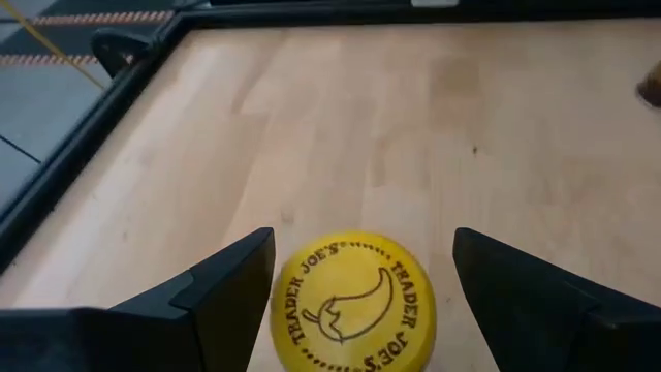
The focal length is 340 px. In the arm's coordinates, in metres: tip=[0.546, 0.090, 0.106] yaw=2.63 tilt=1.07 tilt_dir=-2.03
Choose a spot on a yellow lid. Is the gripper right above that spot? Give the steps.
Yellow lid: at (354, 309)
Where the gripper would land: (364, 247)
Error right in the picture: about -0.004 m
Error up in the picture: about -0.023 m
Picture right, in the arm's axes = (cos(yaw), sin(yaw)) = (cos(2.63), sin(2.63)) = (-0.872, 0.490)
Picture up, in the arm's axes = (-sin(yaw), cos(yaw)) = (-0.490, -0.872)
Move = error right * picture right + error up * picture up = -0.004 * (-0.872, 0.490) + (-0.023) * (-0.490, -0.872) = (0.015, 0.018) m
Target = tip + move = (0.546, 0.090) + (0.015, 0.018) = (0.561, 0.108) m
Distance to move = sqrt(0.015^2 + 0.018^2) = 0.023 m
Lined up (within 0.02 m)? 0.023 >= 0.02, so no
